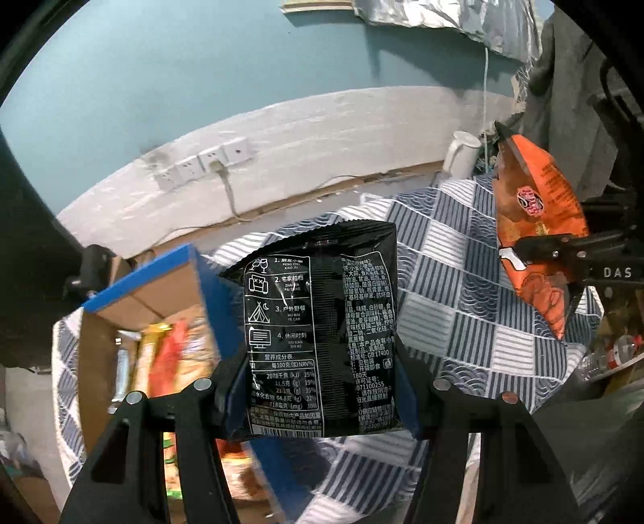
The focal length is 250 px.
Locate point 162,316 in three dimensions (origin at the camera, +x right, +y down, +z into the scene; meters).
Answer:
(-0.245, 0.069, 0.324)

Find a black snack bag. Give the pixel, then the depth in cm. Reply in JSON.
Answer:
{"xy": [322, 323], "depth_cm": 9.8}

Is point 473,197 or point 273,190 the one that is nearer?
point 473,197

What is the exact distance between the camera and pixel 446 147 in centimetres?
92.0

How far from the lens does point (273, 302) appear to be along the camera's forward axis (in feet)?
0.323

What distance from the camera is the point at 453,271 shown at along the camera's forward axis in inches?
13.51

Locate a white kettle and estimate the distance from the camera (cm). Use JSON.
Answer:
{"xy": [461, 155], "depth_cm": 76.3}

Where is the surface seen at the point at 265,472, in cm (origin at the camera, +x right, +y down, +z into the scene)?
(-4.0, 14.7, 13.5)

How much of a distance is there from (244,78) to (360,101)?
1.236 feet

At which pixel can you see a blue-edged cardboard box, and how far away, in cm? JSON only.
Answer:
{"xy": [149, 294], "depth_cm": 28.3}

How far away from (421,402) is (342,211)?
340mm

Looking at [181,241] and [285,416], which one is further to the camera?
[181,241]

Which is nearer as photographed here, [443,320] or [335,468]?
[335,468]

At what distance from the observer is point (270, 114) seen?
2.066 feet

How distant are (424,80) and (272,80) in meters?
0.533

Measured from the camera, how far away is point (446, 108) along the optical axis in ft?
2.428

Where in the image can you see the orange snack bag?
(535, 226)

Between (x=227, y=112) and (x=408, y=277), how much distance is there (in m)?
0.662

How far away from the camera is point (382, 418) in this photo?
86mm

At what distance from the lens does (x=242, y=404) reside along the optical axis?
0.079m

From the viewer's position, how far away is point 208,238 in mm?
900
